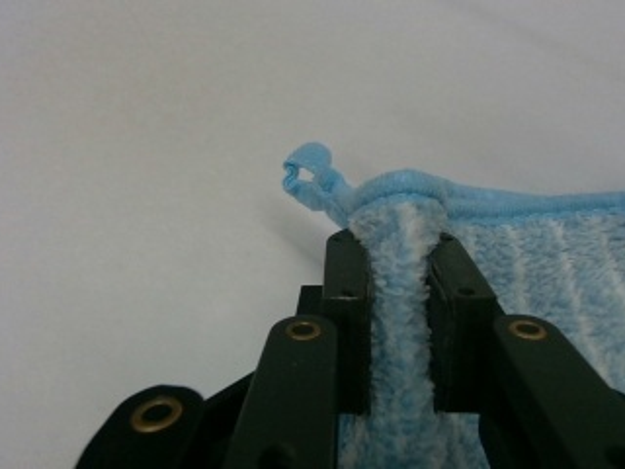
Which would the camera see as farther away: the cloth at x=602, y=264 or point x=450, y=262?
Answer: The cloth at x=602, y=264
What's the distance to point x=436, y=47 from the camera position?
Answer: 7.9 in
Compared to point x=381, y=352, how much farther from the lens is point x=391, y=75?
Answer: 4.4 in
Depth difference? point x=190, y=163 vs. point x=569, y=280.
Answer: 2.7 in
